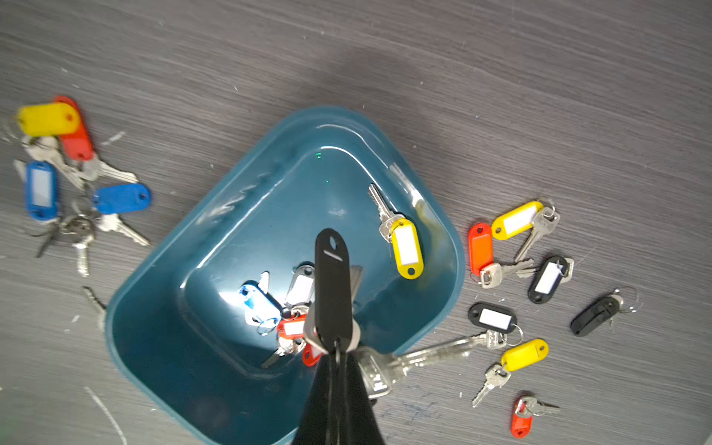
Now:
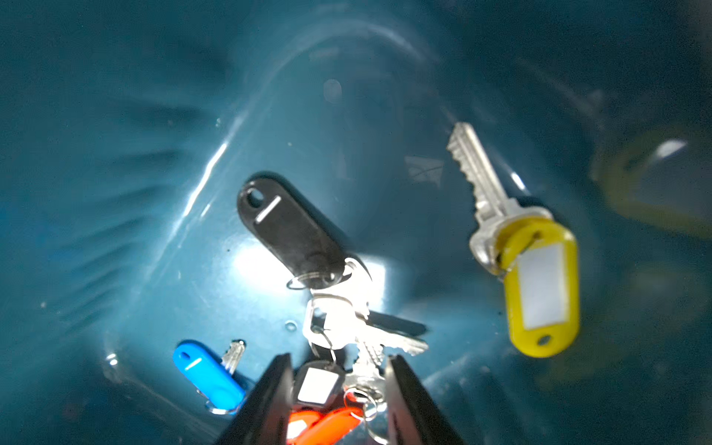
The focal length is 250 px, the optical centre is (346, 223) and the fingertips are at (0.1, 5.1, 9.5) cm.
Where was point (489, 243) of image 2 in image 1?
[386, 228]
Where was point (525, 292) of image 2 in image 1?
[397, 247]
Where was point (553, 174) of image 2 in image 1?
[402, 204]
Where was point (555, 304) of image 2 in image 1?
[413, 254]
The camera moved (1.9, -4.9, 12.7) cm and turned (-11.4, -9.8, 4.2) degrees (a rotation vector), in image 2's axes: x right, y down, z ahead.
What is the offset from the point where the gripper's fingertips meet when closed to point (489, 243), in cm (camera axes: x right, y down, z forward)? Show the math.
In image 1: (386, 228)
Lens distortion: small
Without the rotation = (386, 228) rotated by (11.4, 9.8, -4.2) degrees = (431, 172)
Shift in y = 172 - 243 = -71 px
Pixels from centre = 172 - 223 = -51 px
Depth = (focal length · move down - pixels from centre · move ahead) / shift = (250 · (-4.9) - (-51) · 12.7) / (-71) = (-1225 - (-647.7)) / (-71) = -577.3 / (-71) = 8.1 cm
Right of the camera = (x - centre x) · depth / focal length = (489 - 346) · 8.1 / 250 = 4.6 cm
Down from the camera = (y - centre y) · depth / focal length = (243 - 223) · 8.1 / 250 = 0.6 cm
From the fingertips = (right, down, depth) - fingertips = (4.6, 0.6, 8.1) - (0.1, 5.1, 9.5) = (4.5, -4.5, -1.4) cm
Between the fingers? no
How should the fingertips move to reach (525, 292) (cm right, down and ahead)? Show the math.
In image 1: (397, 247)
Lens distortion: small
Without the rotation = (397, 247) rotated by (11.4, 9.8, -4.2) degrees = (444, 191)
Shift in y = 191 - 292 = -101 px
Pixels from centre = 191 - 223 = -32 px
Depth = (focal length · move down - pixels from centre · move ahead) / shift = (250 · (-4.9) - (-32) · 12.7) / (-101) = (-1225 - (-406.4)) / (-101) = -818.6 / (-101) = 8.1 cm
Right of the camera = (x - centre x) · depth / focal length = (525 - 346) · 8.1 / 250 = 5.8 cm
Down from the camera = (y - centre y) · depth / focal length = (292 - 223) · 8.1 / 250 = 2.2 cm
From the fingertips = (right, down, depth) - fingertips = (5.8, 2.2, 8.1) - (0.1, 5.1, 9.5) = (5.7, -2.9, -1.4) cm
Between the fingers? no
